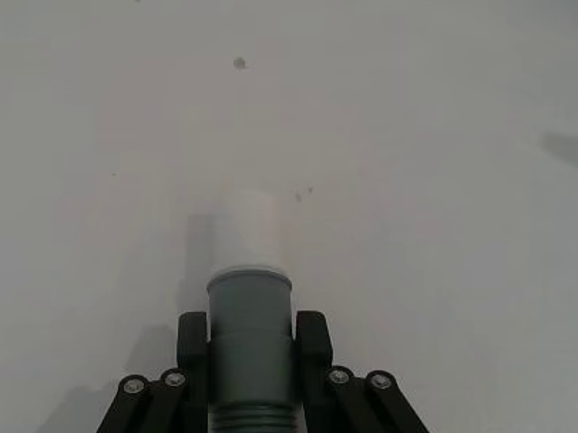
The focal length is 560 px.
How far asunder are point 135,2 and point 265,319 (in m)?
0.153

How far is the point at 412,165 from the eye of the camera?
21.2cm

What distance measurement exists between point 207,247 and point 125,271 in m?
0.028

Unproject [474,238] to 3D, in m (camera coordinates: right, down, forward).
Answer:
(0.064, 0.008, 0.201)

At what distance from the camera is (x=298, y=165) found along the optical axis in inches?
8.11

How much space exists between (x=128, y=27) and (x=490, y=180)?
0.153 meters

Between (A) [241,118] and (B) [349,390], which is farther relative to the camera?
(A) [241,118]

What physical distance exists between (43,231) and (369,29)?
153mm

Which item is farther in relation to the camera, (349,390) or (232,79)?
(232,79)

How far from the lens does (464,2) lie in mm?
257

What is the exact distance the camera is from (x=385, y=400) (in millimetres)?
143

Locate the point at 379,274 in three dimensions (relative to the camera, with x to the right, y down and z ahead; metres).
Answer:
(0.030, 0.020, 0.190)

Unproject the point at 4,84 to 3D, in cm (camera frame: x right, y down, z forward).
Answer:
(-11.0, -5.1, 21.2)

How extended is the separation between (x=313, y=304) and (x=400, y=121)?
0.083 metres

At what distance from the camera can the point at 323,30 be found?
0.239 metres

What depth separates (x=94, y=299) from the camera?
0.176 meters

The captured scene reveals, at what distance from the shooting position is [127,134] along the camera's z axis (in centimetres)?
20.6

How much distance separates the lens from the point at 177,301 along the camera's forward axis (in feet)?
0.585

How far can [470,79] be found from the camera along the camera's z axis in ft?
0.772

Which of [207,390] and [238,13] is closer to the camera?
[207,390]

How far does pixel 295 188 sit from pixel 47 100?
0.331 feet
